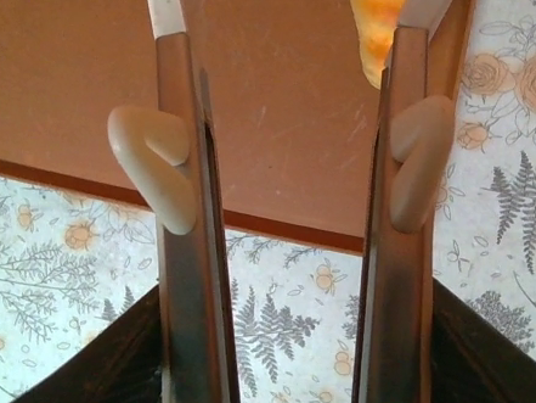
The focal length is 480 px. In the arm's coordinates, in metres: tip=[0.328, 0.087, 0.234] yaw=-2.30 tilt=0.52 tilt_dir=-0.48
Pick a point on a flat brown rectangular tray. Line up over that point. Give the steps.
Flat brown rectangular tray: pixel (54, 29)
Where the gripper would land: (339, 202)
Error right in the picture ≈ -0.203 m
Error up in the picture ≈ 0.125 m
Picture right, in the arm's axes = (cos(yaw), sin(yaw)) = (cos(-2.30), sin(-2.30)) = (-0.666, -0.746)
Picture up, in the arm's axes = (-sin(yaw), cos(yaw)) = (0.746, -0.666)
Move = error right · picture right + error up · picture up = -0.203 · (-0.666, -0.746) + 0.125 · (0.746, -0.666) = (0.228, 0.068) m
New position = tip + move = (0.328, 0.087) + (0.228, 0.068) = (0.556, 0.155) m
Length of the move = √(0.228² + 0.068²) = 0.238 m
Already lined up (within 0.02 m)? 0.238 ≥ 0.02, so no
